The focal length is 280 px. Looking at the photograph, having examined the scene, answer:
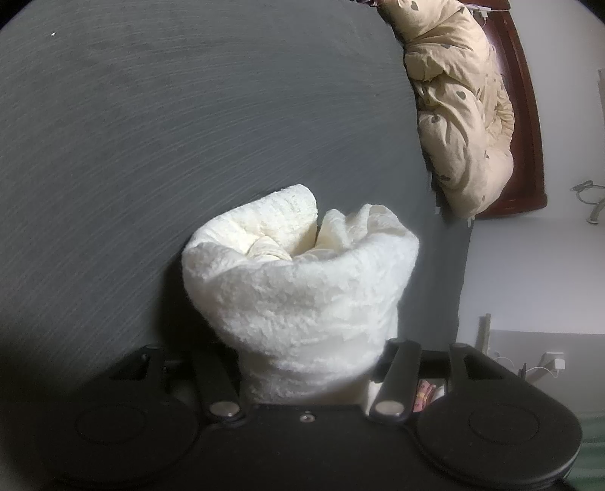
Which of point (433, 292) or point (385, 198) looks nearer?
point (385, 198)

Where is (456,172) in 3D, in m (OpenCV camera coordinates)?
(0.335, -0.197, 0.552)

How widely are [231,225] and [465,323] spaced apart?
1.130 m

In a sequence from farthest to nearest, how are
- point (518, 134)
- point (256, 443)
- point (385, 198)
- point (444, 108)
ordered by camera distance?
point (518, 134), point (444, 108), point (385, 198), point (256, 443)

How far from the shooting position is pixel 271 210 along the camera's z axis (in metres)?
0.159

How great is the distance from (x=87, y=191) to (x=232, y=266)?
7.6cm

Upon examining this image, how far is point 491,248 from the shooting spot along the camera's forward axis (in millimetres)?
1377

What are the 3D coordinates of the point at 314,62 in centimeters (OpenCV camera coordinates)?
(0.6, -19.3, 22.6)

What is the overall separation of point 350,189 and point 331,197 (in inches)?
1.57

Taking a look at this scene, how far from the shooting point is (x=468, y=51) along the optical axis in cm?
41.7

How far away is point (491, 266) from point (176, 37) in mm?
1540

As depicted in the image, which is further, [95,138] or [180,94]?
[180,94]

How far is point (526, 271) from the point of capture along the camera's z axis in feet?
3.643

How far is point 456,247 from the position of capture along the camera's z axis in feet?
3.190

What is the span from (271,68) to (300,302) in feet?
0.619

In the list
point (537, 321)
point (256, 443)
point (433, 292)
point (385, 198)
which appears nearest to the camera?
point (256, 443)

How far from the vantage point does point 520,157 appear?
4.429ft

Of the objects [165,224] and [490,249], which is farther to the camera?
[490,249]

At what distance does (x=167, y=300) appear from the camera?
0.128 metres

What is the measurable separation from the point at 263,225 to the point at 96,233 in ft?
0.290

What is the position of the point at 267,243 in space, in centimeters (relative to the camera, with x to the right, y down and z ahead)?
(-2.2, -0.8, 14.8)

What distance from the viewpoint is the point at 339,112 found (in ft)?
0.867

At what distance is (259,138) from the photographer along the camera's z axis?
0.580ft
